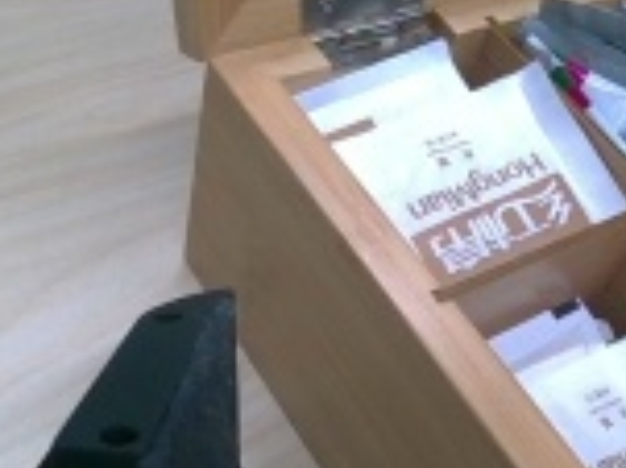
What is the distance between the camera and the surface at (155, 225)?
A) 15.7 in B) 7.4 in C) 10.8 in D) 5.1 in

C

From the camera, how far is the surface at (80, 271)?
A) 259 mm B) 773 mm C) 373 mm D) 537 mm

A

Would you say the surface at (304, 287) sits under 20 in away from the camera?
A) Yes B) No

A

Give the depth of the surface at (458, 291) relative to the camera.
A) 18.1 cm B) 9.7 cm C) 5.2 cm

A

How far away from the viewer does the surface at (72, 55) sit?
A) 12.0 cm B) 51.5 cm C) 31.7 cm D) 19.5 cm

C

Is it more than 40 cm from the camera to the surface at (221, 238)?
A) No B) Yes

A

